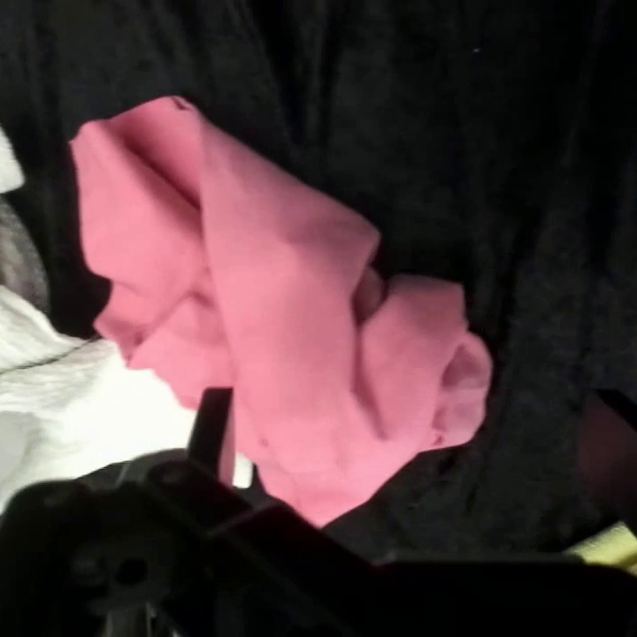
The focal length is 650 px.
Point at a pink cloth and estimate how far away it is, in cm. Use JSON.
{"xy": [255, 310], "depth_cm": 24.5}
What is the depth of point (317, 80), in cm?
25.9
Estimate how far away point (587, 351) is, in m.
0.295
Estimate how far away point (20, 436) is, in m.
0.381
